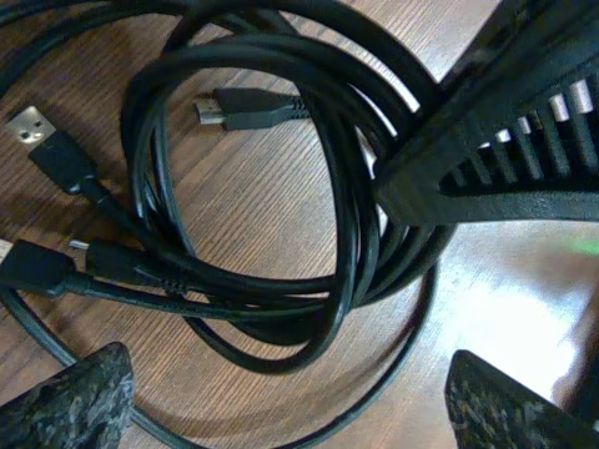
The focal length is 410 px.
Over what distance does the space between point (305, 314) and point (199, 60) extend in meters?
0.087

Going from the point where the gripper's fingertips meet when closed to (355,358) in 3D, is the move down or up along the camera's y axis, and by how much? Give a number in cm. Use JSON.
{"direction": "down", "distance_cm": 3.8}

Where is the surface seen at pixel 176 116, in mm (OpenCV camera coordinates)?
(-52, -45, 170)

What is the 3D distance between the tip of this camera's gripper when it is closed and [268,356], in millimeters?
104

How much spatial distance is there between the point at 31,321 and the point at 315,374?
128mm

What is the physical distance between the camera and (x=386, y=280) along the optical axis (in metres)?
0.124

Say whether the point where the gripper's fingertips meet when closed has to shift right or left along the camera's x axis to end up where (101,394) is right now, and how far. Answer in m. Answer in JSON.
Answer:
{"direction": "left", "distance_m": 0.039}

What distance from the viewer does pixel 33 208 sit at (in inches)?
5.87

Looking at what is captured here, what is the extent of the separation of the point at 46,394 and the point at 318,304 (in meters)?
0.089

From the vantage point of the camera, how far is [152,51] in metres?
0.165

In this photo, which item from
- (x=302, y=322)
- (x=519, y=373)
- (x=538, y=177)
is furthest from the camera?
(x=519, y=373)

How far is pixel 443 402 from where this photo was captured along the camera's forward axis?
0.248 metres

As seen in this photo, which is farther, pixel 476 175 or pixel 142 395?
pixel 142 395

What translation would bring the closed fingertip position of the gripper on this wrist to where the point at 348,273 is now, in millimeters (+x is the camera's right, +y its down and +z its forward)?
(15, -20, 17)

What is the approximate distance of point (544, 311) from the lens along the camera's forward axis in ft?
0.943

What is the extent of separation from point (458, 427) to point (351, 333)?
120 mm

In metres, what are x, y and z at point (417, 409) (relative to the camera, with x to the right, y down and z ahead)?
(0.070, 0.110, 0.239)

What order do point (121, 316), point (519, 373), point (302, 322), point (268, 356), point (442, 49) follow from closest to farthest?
point (302, 322), point (121, 316), point (268, 356), point (442, 49), point (519, 373)

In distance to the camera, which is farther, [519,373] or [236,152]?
[519,373]

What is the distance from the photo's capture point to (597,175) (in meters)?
0.085

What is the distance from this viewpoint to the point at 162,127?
0.144 meters

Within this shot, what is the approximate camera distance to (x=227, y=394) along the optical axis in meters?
0.186

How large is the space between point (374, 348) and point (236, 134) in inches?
5.32

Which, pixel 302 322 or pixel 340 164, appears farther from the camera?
pixel 302 322

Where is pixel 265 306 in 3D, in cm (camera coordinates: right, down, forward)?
(-1.2, 2.9, 14.5)

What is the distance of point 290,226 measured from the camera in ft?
0.641
